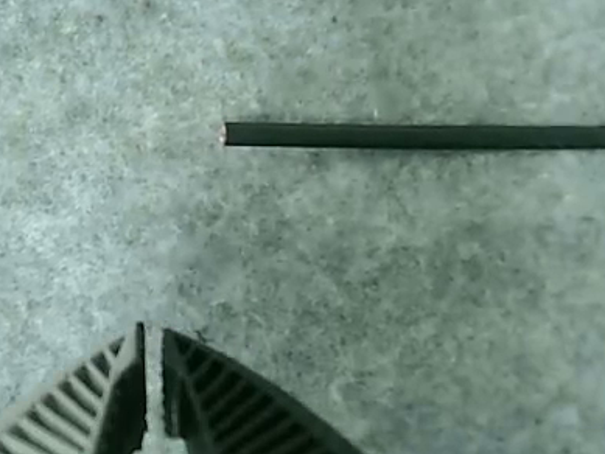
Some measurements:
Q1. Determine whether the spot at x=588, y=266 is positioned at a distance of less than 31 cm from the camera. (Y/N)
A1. Y

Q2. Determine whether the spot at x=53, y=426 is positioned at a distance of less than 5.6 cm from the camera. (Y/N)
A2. N

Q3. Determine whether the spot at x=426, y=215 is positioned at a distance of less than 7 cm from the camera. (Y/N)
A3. N

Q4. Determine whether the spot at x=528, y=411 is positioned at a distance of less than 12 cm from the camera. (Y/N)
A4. N

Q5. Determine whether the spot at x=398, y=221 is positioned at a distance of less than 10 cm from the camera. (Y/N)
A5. N

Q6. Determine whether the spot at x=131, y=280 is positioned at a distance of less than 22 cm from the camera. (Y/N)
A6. Y

